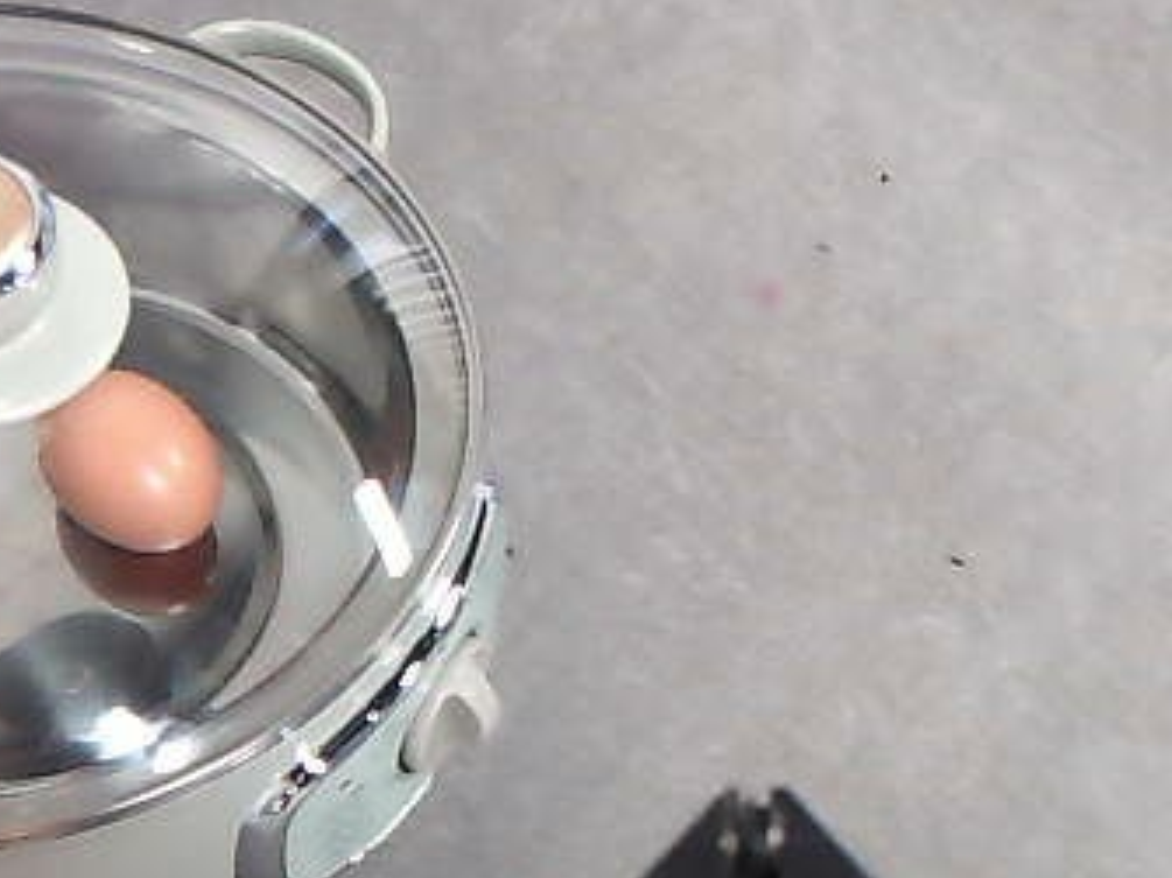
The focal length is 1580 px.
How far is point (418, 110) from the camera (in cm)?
63.6
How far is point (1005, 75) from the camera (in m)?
0.726
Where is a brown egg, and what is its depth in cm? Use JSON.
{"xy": [134, 459], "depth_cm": 43.6}
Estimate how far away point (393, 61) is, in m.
0.646
